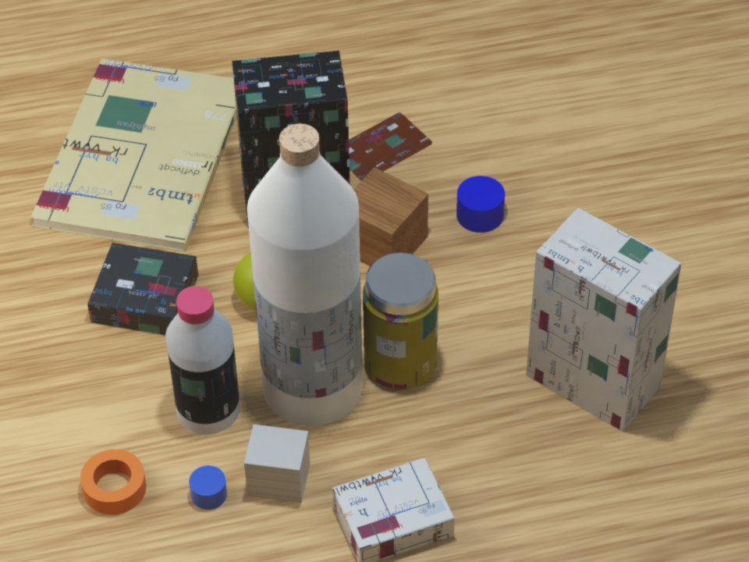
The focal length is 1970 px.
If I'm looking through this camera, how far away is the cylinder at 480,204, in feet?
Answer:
The distance from the camera to the cylinder at 480,204 comes out to 6.0 ft.
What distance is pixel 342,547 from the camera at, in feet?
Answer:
Seen from the camera, pixel 342,547 lies at a depth of 5.3 ft.
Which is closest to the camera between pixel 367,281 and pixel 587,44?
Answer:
From the camera's viewpoint, the closer of pixel 367,281 and pixel 587,44 is pixel 367,281.
